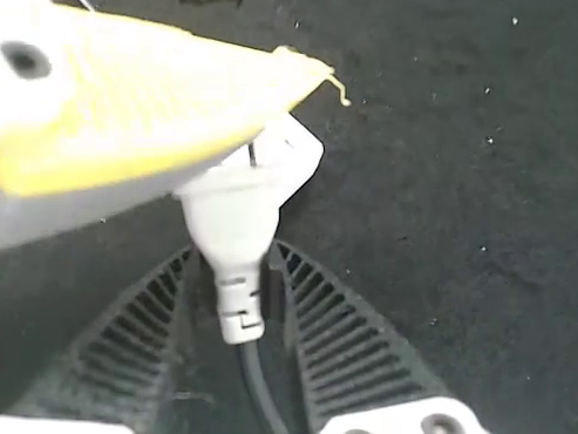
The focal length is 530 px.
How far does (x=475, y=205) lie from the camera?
0.21 metres

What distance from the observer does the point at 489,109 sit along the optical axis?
22.0 cm

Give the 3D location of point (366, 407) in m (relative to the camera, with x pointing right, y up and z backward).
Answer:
(0.012, -0.029, -0.083)

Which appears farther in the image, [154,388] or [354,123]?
[354,123]

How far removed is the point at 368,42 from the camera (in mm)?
218

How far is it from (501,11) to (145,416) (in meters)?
0.23

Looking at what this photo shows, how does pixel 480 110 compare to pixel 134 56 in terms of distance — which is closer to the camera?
pixel 134 56

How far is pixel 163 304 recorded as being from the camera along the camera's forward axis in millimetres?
103

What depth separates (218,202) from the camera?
114mm

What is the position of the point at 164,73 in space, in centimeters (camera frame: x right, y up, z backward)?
(-1.6, 1.8, -6.7)

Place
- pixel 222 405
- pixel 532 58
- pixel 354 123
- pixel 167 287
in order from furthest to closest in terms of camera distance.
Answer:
pixel 532 58 → pixel 354 123 → pixel 222 405 → pixel 167 287

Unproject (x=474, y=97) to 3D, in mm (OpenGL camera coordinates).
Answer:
(77, 49, -221)

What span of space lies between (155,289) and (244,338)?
2.4 centimetres

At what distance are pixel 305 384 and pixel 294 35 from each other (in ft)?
0.53

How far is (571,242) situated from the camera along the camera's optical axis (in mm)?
211

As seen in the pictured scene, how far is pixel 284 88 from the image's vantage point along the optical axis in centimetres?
8.7

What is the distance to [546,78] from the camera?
23.0 cm

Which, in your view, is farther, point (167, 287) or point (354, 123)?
point (354, 123)

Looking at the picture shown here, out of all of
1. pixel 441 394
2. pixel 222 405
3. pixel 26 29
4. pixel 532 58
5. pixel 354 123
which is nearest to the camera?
pixel 26 29

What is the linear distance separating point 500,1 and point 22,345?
0.23 m

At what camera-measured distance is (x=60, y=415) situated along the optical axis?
7.7 cm

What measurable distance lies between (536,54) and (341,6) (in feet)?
0.29

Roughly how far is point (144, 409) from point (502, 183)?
0.571ft
